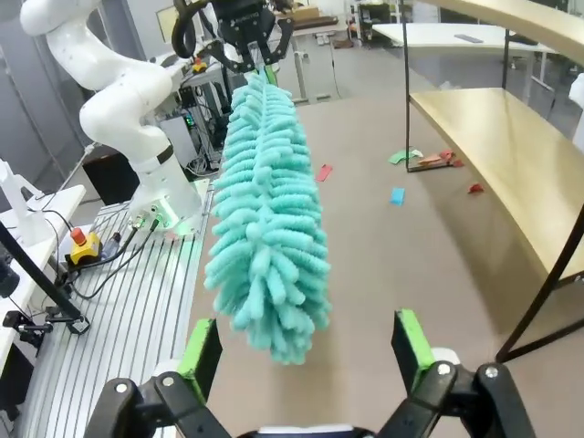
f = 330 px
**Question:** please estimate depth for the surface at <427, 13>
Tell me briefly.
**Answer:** Maybe 397.1 cm.

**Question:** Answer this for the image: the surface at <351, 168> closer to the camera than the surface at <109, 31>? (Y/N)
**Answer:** Y.

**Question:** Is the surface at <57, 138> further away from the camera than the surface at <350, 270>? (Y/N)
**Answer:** Y.

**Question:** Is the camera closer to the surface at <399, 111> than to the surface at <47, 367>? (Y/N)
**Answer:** N.

